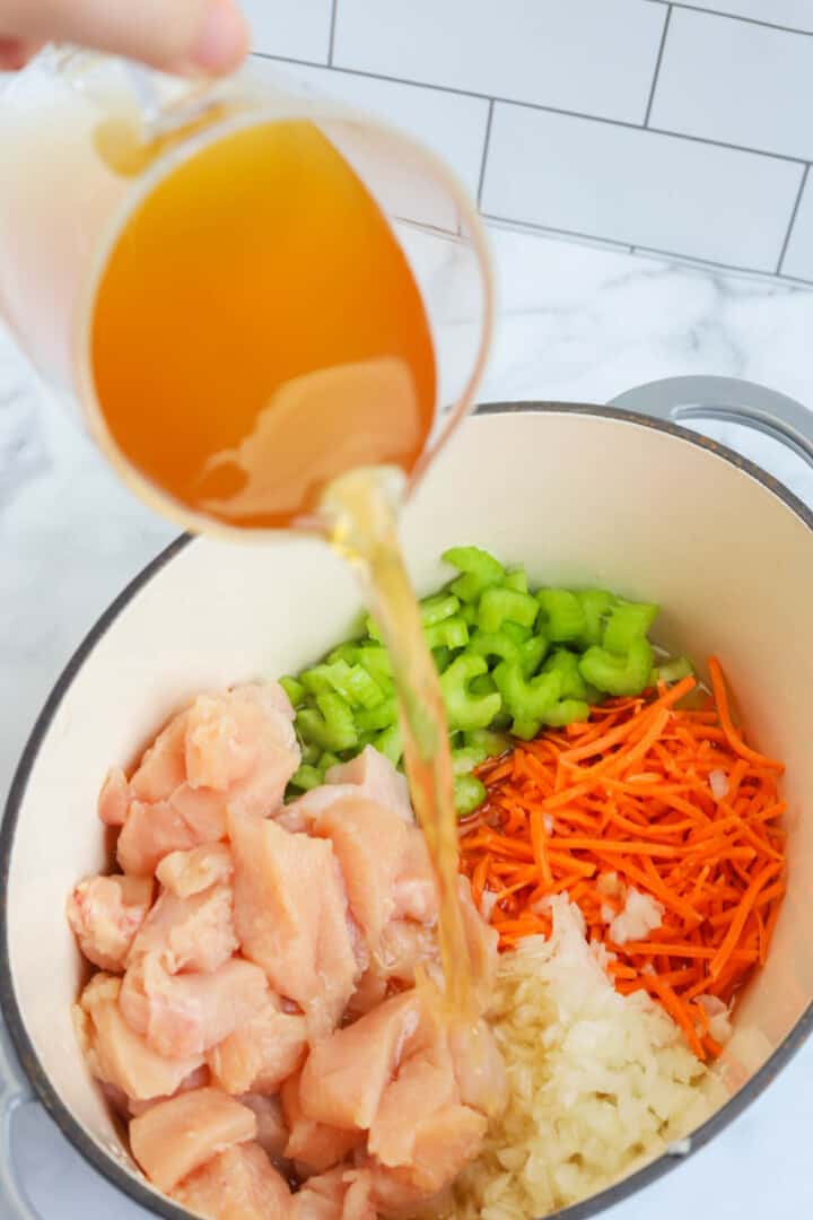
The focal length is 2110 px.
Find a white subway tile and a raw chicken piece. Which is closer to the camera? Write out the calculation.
White subway tile: at (639, 186), depth ≈ 93.2 cm
Raw chicken piece: at (293, 916), depth ≈ 71.0 cm
Comparison: 71.0 < 93.2
Closer to the camera: raw chicken piece
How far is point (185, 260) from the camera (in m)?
0.547
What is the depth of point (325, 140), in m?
0.567
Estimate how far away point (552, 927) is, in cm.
75.9
